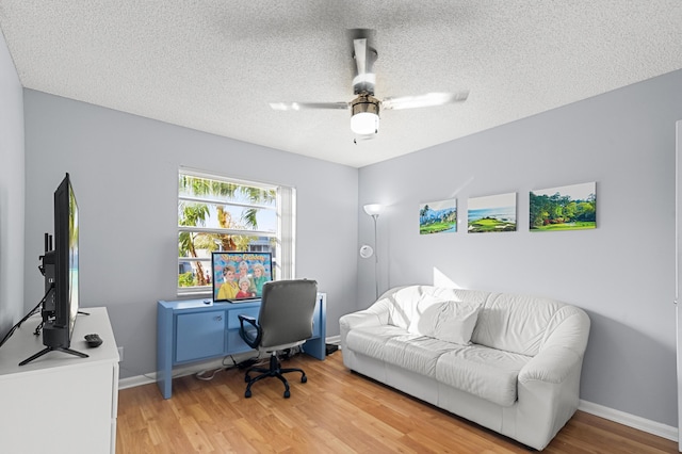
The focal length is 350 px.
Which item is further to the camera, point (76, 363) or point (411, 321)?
point (411, 321)

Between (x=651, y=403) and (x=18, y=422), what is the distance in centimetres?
359

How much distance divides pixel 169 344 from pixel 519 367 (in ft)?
9.06

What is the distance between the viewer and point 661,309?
2502 mm

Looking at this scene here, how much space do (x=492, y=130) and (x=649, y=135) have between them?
4.15 feet

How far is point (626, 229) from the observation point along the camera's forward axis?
2.68 m

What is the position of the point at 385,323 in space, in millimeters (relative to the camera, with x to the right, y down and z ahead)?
(485, 1059, 3896)

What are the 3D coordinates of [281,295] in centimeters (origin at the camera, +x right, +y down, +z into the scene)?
(-51, 60, 309)

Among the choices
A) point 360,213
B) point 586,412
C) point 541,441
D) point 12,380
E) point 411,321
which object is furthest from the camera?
point 360,213

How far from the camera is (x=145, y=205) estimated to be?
3354 millimetres

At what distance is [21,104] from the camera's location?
8.86ft

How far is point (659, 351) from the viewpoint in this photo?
2494mm

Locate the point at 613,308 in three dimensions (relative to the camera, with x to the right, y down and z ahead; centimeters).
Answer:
(209, 63, 272)

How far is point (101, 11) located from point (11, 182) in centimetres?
122

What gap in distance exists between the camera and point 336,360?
4039 millimetres

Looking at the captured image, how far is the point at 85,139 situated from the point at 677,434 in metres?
4.99

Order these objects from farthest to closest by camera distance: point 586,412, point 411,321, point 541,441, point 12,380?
1. point 411,321
2. point 586,412
3. point 541,441
4. point 12,380

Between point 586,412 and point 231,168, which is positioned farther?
point 231,168

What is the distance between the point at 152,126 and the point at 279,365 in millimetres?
2636

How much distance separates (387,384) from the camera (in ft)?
10.6

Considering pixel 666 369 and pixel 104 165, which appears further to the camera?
pixel 104 165

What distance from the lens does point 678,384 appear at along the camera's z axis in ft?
7.34

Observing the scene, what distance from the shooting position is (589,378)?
281 centimetres
